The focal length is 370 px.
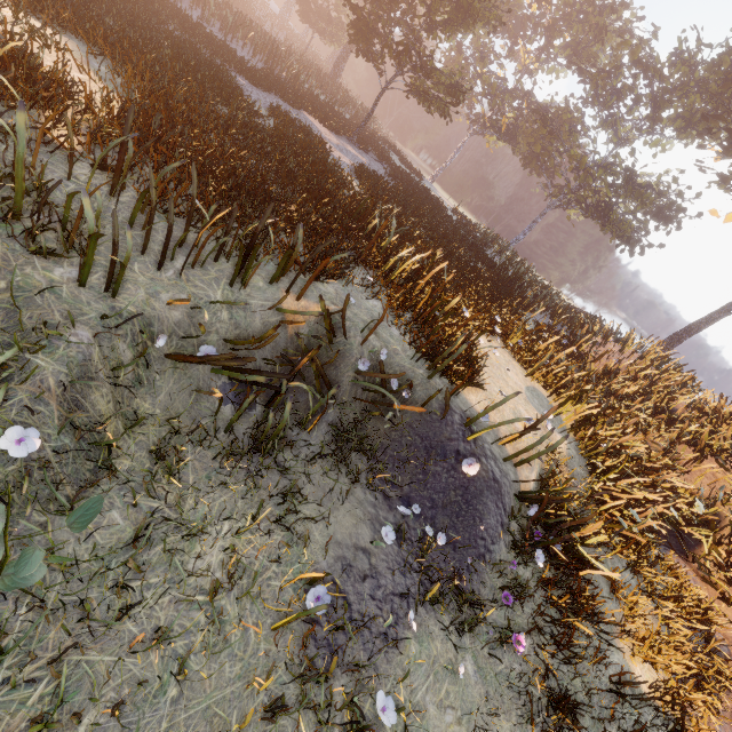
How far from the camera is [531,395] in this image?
31.3ft

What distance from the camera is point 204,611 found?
329 cm

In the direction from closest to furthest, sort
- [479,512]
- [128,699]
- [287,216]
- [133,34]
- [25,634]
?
[25,634]
[128,699]
[479,512]
[287,216]
[133,34]

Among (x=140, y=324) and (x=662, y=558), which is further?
(x=662, y=558)

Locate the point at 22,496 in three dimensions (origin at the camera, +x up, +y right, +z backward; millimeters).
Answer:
(-1035, -2716, -2893)

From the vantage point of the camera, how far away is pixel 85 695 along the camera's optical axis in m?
2.61

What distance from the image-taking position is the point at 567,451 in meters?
8.78

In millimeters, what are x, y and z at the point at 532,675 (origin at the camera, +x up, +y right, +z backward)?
(-4131, 2222, -4887)

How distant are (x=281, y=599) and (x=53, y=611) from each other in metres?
1.89

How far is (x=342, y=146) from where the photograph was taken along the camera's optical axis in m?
17.6

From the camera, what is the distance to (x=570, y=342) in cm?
1598

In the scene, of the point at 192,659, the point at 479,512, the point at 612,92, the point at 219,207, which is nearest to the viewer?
the point at 192,659

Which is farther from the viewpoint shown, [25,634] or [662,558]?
[662,558]

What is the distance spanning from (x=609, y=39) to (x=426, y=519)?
42.4 metres

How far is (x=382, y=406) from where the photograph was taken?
6.43 m

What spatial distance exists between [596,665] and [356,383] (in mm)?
5474

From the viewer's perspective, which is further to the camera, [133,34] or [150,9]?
[150,9]

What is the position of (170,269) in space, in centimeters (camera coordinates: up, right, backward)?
(120, -242, -454)

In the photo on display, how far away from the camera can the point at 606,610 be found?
604 centimetres

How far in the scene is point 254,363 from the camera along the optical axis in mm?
5316

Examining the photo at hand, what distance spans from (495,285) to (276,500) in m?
13.7

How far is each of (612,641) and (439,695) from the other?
386 cm

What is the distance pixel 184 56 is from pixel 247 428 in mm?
12008
